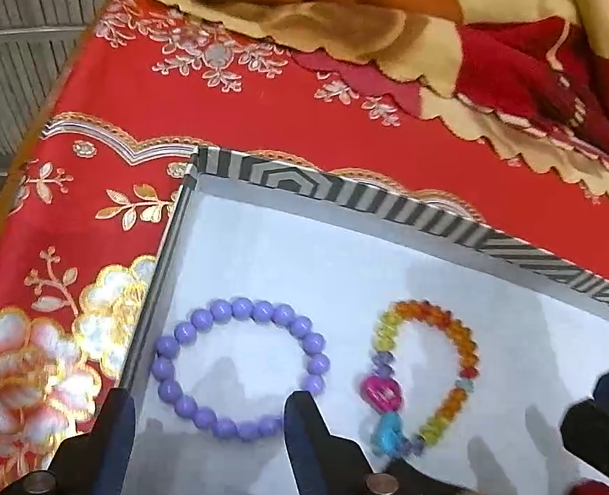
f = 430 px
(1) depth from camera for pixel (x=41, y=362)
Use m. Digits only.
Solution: 0.151
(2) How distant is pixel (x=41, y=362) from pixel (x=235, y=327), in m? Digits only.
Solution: 0.086
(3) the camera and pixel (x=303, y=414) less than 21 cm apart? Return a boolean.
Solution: true
